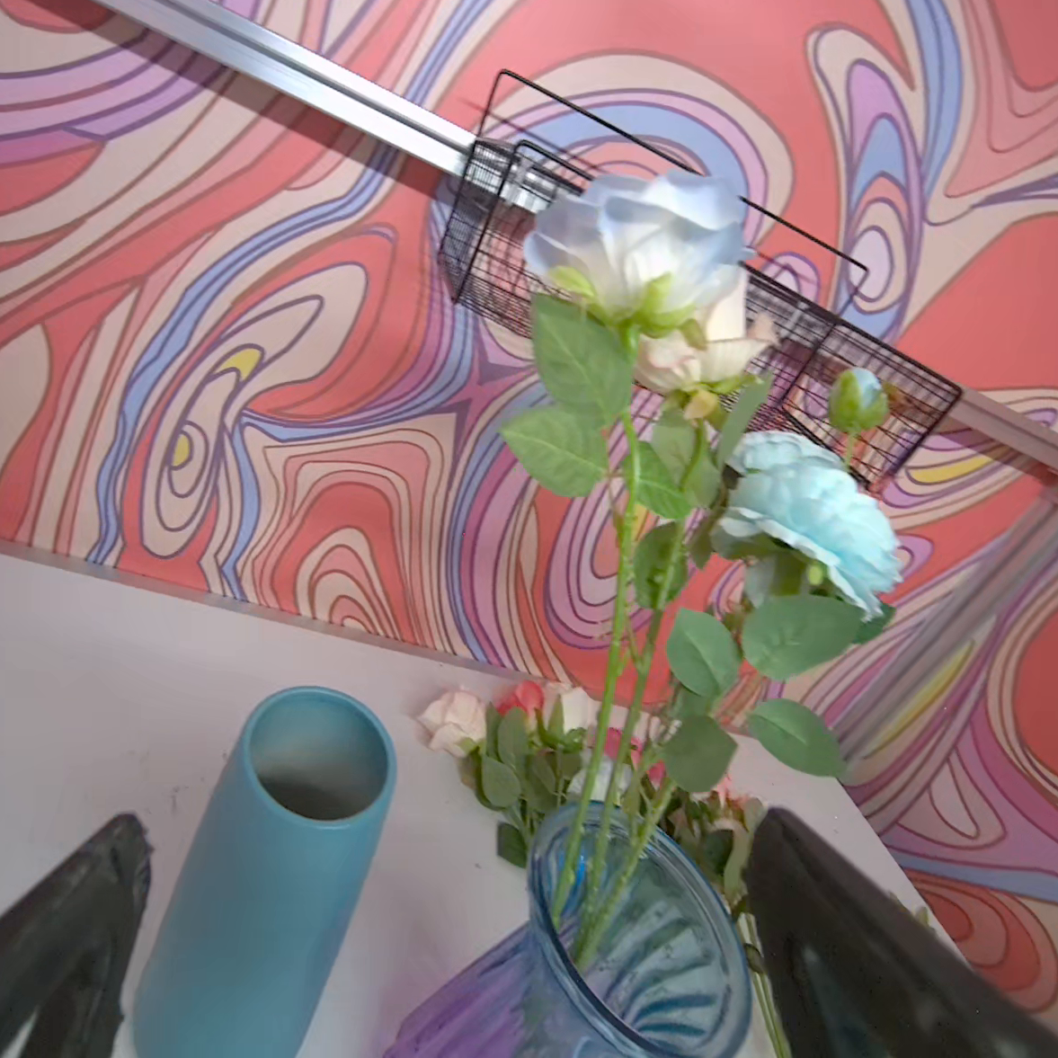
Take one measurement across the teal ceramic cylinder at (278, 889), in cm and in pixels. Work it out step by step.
Physical size ~ 7.8 cm
Opposite edges: (187, 856), (351, 916)
Apparent size = sqrt((351 - 187)**2 + (916 - 856)**2) = 175 px
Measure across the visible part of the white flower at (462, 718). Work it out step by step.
Physical size ~ 6.4 cm
Opposite edges: (428, 744), (484, 702)
Apparent size = sqrt((484 - 428)**2 + (744 - 702)**2) = 70 px
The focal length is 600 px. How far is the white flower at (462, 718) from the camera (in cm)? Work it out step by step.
Distance from the camera = focal length * physical size / apparent size = 600 * 6.4 / 70 = 54.9 cm
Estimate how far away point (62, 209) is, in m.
0.487
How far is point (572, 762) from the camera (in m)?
0.573
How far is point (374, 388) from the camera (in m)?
0.585
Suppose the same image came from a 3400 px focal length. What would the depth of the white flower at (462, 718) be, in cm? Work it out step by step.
Distance from the camera = focal length * physical size / apparent size = 3400 * 6.4 / 70 = 310.9 cm
